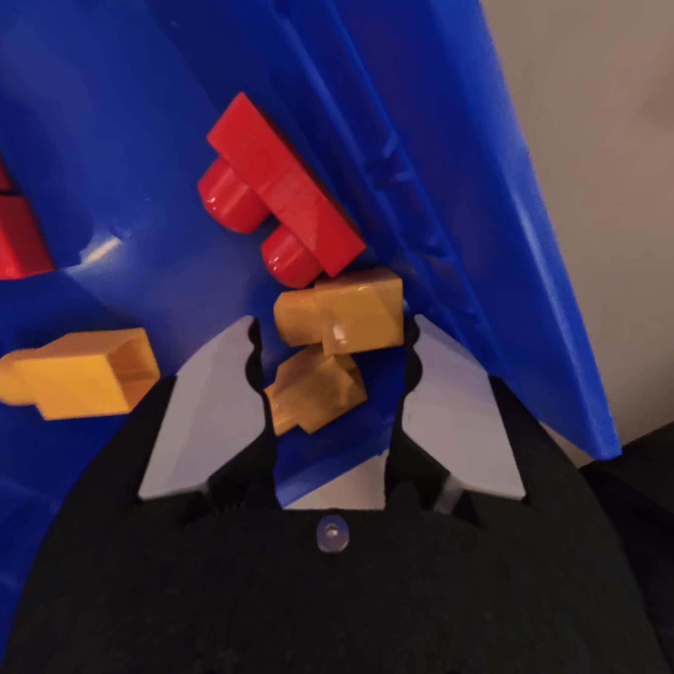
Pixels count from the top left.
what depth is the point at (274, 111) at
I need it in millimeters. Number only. 116
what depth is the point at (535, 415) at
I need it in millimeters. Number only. 94
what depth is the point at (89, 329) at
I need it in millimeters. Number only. 148
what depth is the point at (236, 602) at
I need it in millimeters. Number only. 41
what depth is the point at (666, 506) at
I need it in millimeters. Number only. 229
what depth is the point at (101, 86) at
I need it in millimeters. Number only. 110
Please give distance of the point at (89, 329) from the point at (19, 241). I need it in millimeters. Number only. 47
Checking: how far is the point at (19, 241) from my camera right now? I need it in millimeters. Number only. 117
